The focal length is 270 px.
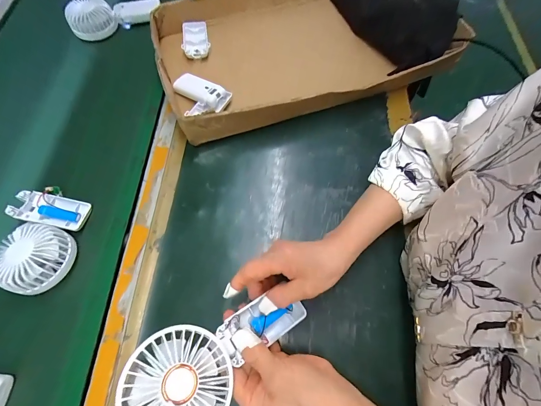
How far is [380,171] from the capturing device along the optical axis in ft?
1.14

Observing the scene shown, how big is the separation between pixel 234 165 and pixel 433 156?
272mm

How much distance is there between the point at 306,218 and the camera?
0.40 metres

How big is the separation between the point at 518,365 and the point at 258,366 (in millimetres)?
194

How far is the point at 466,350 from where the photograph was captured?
22.5 cm

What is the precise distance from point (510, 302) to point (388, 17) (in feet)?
1.73

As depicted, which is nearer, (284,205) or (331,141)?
(284,205)

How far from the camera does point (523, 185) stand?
216mm

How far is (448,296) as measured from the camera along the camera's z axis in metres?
0.25

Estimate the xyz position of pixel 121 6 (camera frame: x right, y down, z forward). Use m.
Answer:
(-0.313, -0.411, 0.571)

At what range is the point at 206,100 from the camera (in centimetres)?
44.8

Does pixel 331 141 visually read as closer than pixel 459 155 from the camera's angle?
No

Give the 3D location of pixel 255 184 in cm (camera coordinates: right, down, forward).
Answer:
(-2.3, -2.8, 41.8)

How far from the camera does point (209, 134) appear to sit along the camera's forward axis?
415mm

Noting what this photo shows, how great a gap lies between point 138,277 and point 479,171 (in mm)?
398

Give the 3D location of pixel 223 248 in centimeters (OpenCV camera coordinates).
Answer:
(-6.7, 6.5, 38.9)

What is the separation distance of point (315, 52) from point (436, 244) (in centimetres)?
68.6

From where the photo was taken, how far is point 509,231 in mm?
204

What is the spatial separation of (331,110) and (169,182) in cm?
29.2

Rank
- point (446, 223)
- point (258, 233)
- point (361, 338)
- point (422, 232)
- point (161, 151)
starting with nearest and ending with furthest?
point (446, 223)
point (422, 232)
point (361, 338)
point (258, 233)
point (161, 151)

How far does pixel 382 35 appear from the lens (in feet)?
1.76

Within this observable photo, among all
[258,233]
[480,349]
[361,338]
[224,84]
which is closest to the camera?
[480,349]

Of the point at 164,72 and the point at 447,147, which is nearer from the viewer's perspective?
the point at 447,147
